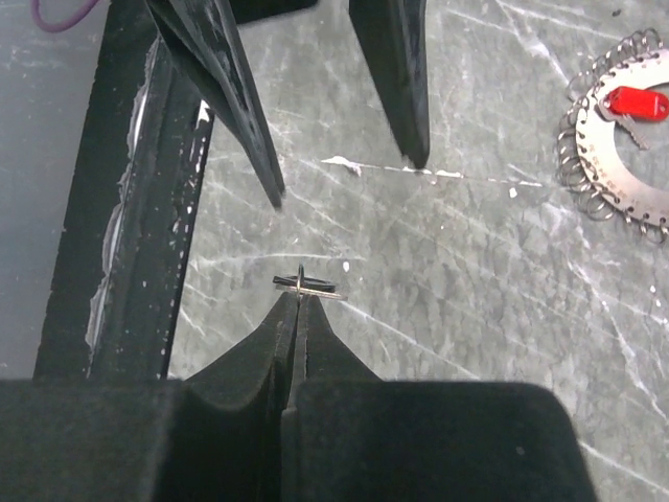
how far away is point x=64, y=76 from the camera in this shot
Relative to the camera, point x=64, y=76 sits at a depth of 41.0 cm.
Determine whether point x=575, y=421 is positioned at a distance of less than 20 cm from the camera.
Nope
need distance point x=64, y=76 to point x=41, y=91
Measured point to point, point x=64, y=76 and point x=41, y=91 are 2.6 cm apart.
Please tell me the depth of point x=112, y=246 as seen from the camera.
Point x=112, y=246 has a depth from the camera of 38.5 cm.
Depth to point x=3, y=301, please.
The estimated depth of point x=3, y=301 from the camera is 39.0 cm.
How far off is point x=113, y=303 from whoever took this picture?
Looking through the camera, point x=113, y=303 is about 38.0 cm away.
Please tell me the depth of point x=514, y=209 as seen from the camera.
The camera sees point x=514, y=209 at a depth of 35.9 cm.
